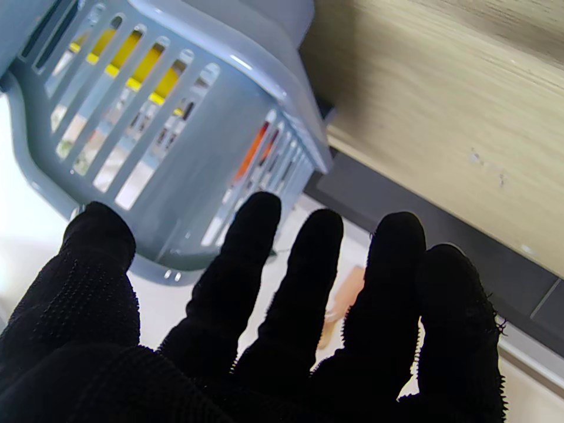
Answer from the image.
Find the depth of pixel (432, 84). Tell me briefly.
22.1 cm.
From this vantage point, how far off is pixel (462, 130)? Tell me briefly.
Roughly 25.4 cm.
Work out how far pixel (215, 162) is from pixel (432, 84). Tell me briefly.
Just about 15.0 cm.
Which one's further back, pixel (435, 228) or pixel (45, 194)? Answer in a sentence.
It would be pixel (435, 228).
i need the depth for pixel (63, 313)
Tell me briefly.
Somewhere near 6.4 cm.
